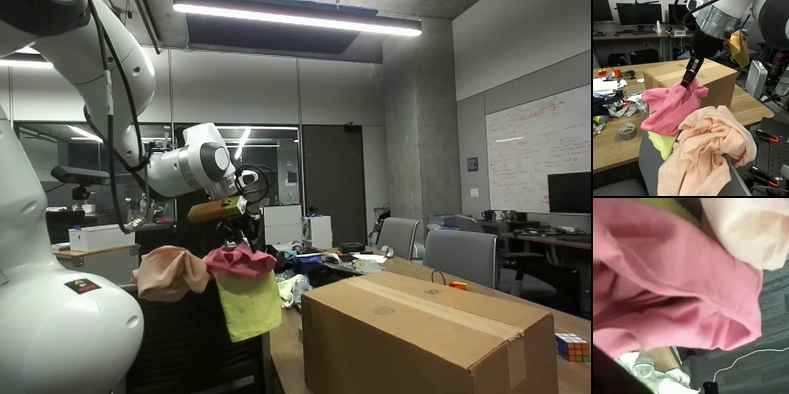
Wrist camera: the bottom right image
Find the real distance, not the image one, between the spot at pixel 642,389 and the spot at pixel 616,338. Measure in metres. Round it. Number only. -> 0.05
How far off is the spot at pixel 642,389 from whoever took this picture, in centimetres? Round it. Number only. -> 10
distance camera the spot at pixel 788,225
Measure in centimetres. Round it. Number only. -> 19
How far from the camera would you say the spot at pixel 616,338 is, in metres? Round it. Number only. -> 0.14
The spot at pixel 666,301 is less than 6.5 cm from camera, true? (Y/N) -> N.
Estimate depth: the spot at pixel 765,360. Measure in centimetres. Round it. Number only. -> 179
